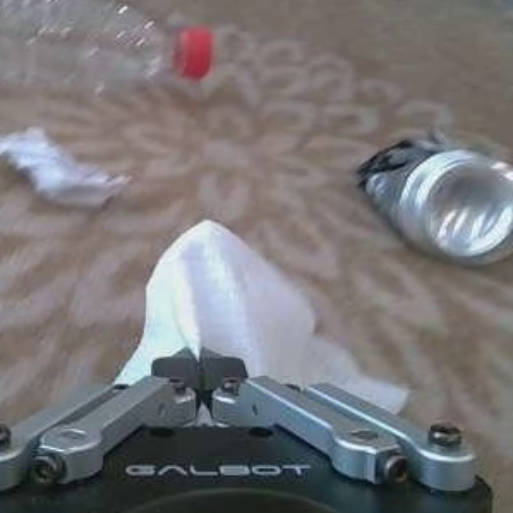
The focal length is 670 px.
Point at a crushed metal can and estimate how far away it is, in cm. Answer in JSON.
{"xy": [457, 201], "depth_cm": 35.2}
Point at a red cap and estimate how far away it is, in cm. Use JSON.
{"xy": [194, 38], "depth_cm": 41.4}
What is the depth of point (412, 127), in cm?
49.0
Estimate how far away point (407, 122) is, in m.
0.49
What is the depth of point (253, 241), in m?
0.34
